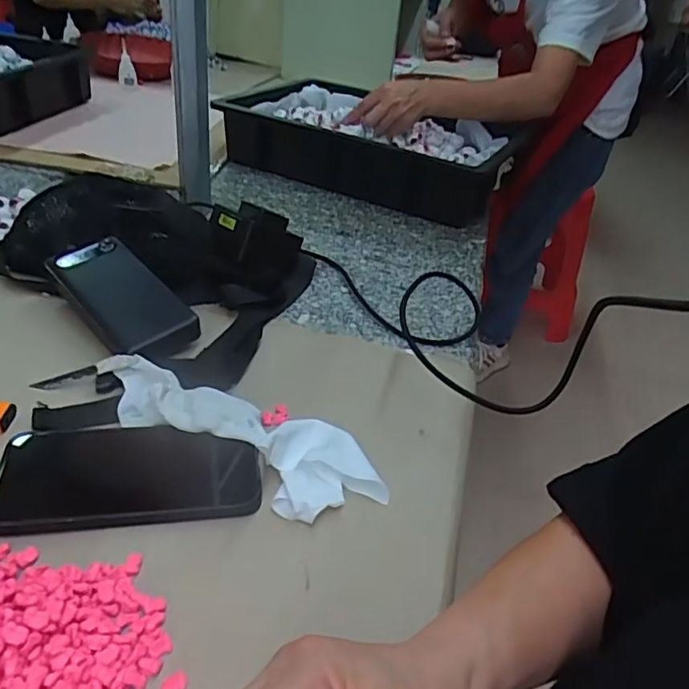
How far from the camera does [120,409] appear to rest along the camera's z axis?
43.3 centimetres

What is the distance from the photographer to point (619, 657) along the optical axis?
0.37 m

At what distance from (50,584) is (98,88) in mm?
1274

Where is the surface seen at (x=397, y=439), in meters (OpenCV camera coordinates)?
(0.041, 0.074, 0.449)

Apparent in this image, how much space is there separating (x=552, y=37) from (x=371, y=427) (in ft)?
2.83

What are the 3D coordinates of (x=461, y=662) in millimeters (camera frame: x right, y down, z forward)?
(51, 140, 255)

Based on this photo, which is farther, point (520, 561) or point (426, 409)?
point (426, 409)

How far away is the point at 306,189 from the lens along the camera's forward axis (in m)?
0.88

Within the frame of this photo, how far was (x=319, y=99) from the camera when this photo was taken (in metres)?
1.08

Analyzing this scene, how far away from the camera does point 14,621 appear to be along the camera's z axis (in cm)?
27.7

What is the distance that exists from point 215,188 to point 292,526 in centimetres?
62.6

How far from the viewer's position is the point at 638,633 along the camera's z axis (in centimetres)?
36.8

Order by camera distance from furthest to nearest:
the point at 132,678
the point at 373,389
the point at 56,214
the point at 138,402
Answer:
the point at 56,214, the point at 373,389, the point at 138,402, the point at 132,678

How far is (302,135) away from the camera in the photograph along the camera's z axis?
85.7 centimetres

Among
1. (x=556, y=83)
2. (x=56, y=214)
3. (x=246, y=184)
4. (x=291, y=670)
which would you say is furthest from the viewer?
(x=556, y=83)

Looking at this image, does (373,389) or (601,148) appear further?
(601,148)

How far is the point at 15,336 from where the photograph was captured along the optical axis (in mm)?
509

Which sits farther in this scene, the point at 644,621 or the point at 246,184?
the point at 246,184

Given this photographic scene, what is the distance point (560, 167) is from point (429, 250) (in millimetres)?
748

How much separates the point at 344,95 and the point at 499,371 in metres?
1.05

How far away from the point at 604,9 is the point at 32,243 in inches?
40.01

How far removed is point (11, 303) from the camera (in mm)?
548

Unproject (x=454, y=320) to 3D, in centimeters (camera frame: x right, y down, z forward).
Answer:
(11.5, -2.5, 60.3)
